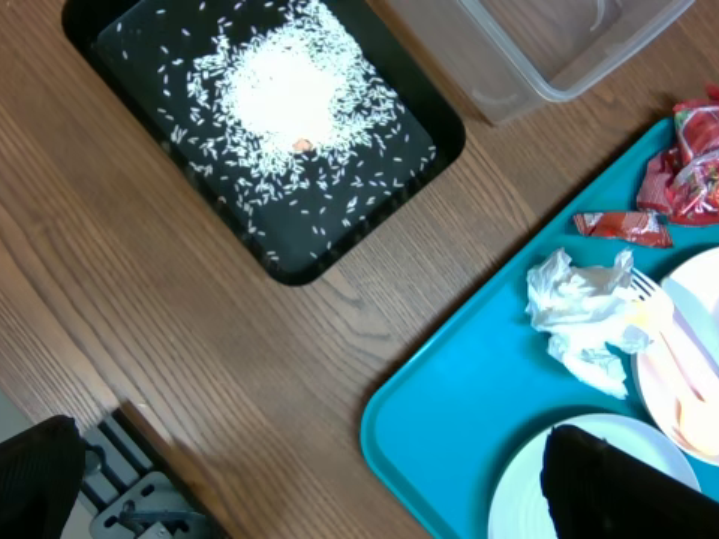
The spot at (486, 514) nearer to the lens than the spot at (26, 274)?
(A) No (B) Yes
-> (A) No
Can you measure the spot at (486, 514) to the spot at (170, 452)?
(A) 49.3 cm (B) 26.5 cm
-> (B) 26.5 cm
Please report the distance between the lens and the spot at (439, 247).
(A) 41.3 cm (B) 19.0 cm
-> (A) 41.3 cm
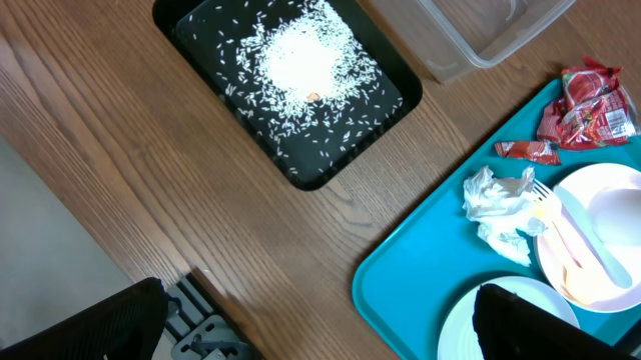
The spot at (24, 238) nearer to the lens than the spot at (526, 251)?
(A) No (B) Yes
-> (A) No
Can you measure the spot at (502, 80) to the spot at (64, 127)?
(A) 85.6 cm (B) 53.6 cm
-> (B) 53.6 cm
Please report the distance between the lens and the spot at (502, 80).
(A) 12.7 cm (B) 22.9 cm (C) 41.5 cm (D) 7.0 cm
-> (C) 41.5 cm
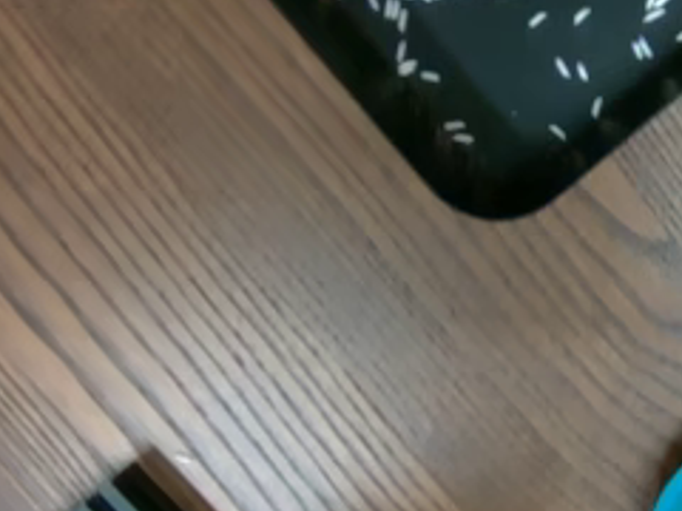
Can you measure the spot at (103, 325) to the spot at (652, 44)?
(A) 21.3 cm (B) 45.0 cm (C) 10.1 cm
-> (A) 21.3 cm
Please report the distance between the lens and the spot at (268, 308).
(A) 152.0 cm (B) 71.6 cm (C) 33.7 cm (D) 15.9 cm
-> (C) 33.7 cm
